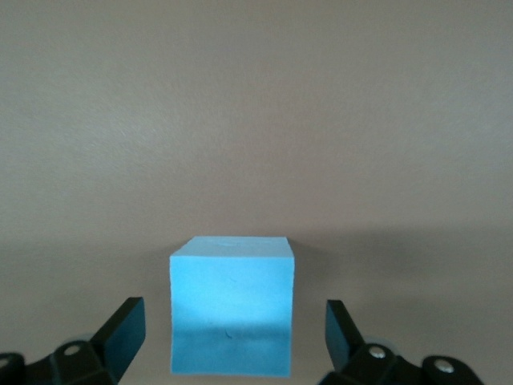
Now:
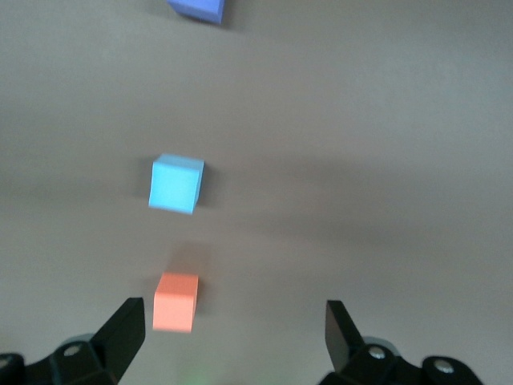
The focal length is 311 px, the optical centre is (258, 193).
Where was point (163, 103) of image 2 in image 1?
[184, 129]
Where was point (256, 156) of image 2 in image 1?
[397, 206]
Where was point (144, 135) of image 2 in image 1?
[153, 203]
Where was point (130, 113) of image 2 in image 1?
[120, 163]
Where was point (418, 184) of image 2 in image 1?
out of view
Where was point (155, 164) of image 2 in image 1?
[172, 257]
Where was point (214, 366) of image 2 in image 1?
out of view
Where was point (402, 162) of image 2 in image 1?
out of view
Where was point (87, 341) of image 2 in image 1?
on the gripper
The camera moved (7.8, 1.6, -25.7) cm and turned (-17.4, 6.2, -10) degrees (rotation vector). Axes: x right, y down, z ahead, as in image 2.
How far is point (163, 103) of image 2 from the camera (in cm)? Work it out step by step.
In image 1: (184, 129)
Lens distortion: small
With the camera's turn undone = (184, 129) rotated by (17.4, -6.2, 10) degrees = (159, -1)
Parallax in y = -1 - 103 = -104 px
Pixels from centre = -1 - 193 = -194 px
Depth = (focal length * move down - pixels from centre * move ahead) / parallax = (311 * 1.6 - (-194) * (-25.7)) / (-104) = (497.6 - 4985.8) / (-104) = -4488.2 / (-104) = 43.2 cm
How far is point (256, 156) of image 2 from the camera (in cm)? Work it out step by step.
In image 1: (397, 206)
Lens distortion: small
With the camera's turn undone = (397, 206) rotated by (17.4, -6.2, 10) degrees = (365, 133)
Parallax in x = 365 - 256 = 109 px
Pixels from centre = 365 - 258 = 107 px
Depth = (focal length * move right - pixels from centre * move ahead) / parallax = (311 * 7.8 - 107 * (-25.7)) / 109 = (2425.8 - (-2749.9)) / 109 = 5175.7 / 109 = 47.5 cm
